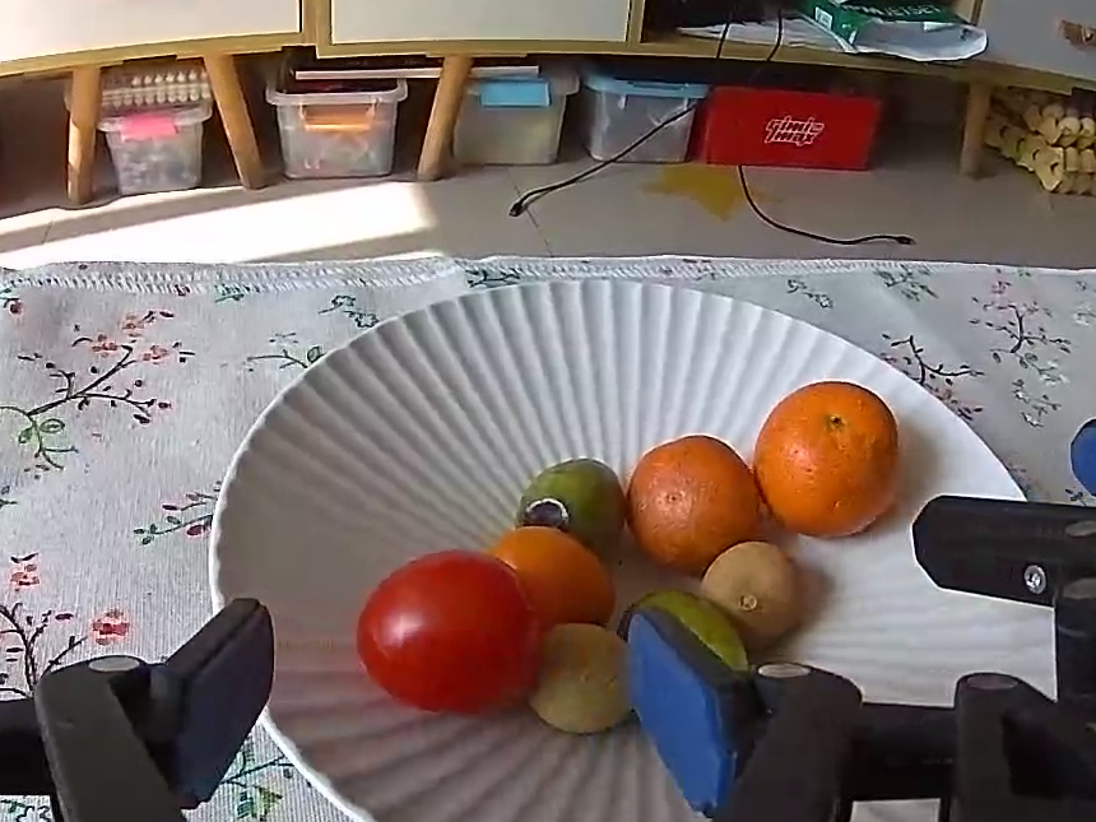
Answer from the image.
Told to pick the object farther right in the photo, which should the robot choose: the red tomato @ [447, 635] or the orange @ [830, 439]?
the orange

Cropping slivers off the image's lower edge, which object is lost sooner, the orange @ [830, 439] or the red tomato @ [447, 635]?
the red tomato

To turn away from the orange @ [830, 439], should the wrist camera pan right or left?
left

